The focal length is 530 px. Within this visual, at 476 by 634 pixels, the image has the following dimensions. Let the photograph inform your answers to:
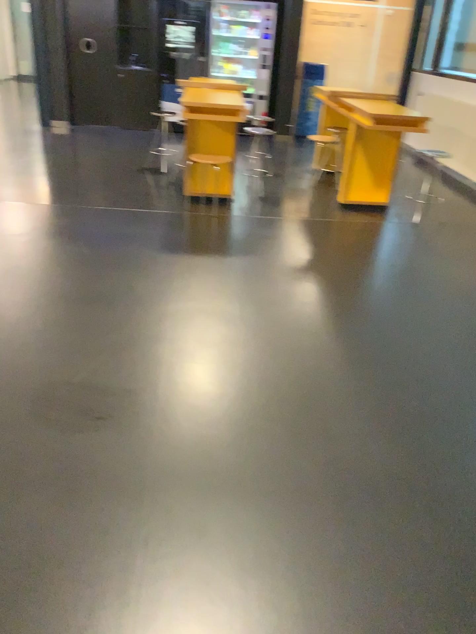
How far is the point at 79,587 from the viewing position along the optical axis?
145cm

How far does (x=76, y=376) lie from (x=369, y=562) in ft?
4.63

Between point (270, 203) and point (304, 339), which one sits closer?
point (304, 339)

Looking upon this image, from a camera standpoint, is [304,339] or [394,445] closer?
[394,445]

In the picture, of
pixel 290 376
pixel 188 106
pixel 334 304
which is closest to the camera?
pixel 290 376

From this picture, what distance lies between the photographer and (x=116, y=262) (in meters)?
3.47

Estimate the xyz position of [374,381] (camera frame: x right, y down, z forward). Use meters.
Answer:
(0.64, 0.33, 2.45)

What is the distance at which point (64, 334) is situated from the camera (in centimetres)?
263

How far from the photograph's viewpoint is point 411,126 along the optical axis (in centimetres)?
446

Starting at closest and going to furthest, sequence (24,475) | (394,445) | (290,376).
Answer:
(24,475) < (394,445) < (290,376)

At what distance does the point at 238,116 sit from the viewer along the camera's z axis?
459 cm

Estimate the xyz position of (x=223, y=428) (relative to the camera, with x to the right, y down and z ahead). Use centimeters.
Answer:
(-5, 47, 208)

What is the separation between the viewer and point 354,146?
4848mm

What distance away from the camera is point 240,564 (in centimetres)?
155

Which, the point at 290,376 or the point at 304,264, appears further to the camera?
the point at 304,264

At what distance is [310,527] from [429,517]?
41 centimetres

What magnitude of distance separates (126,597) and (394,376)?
156 centimetres

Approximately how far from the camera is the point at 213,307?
2996 mm

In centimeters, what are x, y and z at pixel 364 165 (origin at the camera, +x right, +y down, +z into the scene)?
(118, -133, 486)

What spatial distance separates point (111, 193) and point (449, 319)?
10.6ft

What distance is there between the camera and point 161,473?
72.6 inches

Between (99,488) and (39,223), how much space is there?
283 centimetres

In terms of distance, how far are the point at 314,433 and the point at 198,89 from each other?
3.46 meters
